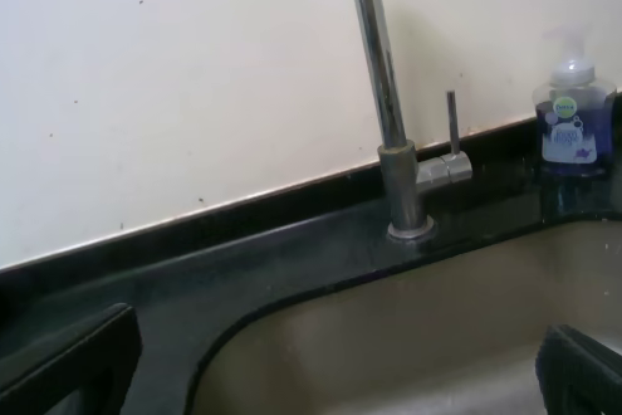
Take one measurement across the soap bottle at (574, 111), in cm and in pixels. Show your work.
Actual size ≈ 17.1 cm
Edges: (574, 28), (574, 175)
Apparent size = 175 - 28 = 147 px
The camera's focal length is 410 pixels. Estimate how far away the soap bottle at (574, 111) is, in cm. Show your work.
Depth = focal length · actual size / apparent size = 410 · 17.1 / 147 = 47.7 cm
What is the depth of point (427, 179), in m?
0.43
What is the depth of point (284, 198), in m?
0.51
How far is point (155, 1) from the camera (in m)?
0.43
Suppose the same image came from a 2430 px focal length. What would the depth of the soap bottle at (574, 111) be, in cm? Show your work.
Depth = focal length · actual size / apparent size = 2430 · 17.1 / 147 = 282.7 cm
